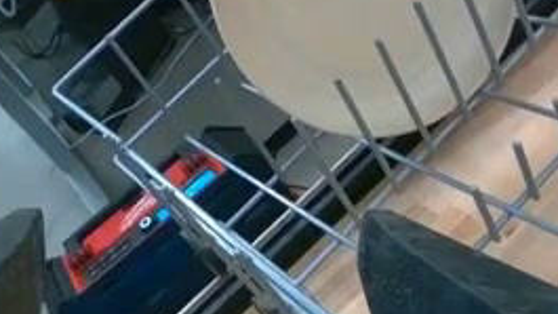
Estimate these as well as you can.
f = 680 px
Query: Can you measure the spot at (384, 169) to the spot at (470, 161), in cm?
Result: about 5.8 centimeters
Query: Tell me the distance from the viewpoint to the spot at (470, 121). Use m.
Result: about 0.490 meters
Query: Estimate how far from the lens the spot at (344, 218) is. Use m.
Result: about 0.479 meters
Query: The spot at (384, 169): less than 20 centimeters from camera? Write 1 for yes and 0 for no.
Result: 0
